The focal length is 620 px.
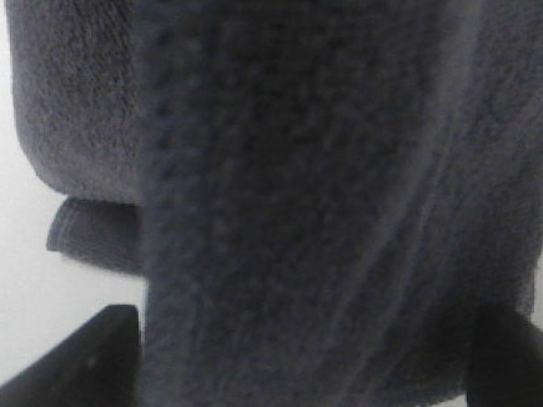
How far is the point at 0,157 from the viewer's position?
24.3 cm

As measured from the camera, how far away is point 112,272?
0.214 metres

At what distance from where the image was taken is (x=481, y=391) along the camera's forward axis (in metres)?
0.113

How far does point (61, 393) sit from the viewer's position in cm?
8.7

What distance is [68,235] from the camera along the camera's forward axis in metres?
0.213

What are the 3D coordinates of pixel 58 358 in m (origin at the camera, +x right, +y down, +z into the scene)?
(-0.032, 0.023, 0.096)

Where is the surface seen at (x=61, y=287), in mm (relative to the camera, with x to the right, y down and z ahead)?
(-70, 28, 214)

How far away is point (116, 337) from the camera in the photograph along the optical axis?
0.349 ft

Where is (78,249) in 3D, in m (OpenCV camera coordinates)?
(-0.064, 0.015, 0.212)

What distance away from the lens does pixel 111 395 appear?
106mm

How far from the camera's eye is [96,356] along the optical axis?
98mm

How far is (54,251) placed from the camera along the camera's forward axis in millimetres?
217
